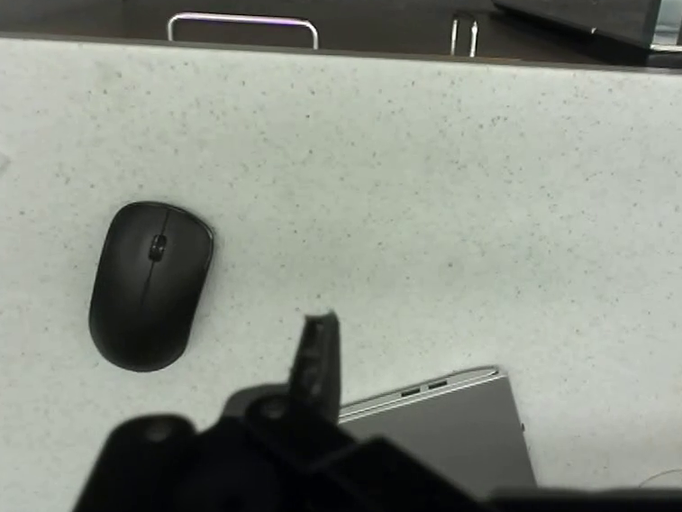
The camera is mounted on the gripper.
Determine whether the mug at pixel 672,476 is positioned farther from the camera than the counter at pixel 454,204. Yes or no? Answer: Yes.
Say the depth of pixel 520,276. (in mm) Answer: ~434 millimetres.
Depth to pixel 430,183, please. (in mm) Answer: ~408 millimetres.
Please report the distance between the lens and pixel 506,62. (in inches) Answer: ~15.3 inches.
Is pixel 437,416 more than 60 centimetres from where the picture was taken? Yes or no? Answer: No.
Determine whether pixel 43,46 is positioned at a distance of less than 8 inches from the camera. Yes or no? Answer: No.
